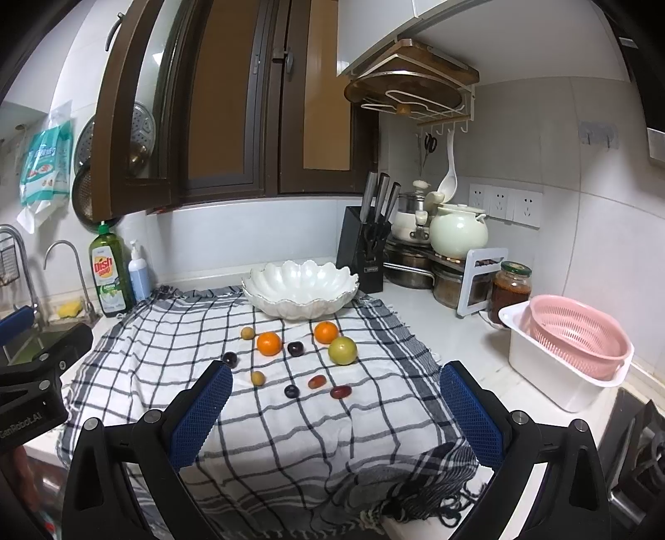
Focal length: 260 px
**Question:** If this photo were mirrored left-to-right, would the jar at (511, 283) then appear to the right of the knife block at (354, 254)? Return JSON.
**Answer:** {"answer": "no"}

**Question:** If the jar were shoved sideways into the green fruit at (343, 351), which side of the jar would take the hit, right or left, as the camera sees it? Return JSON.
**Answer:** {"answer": "left"}

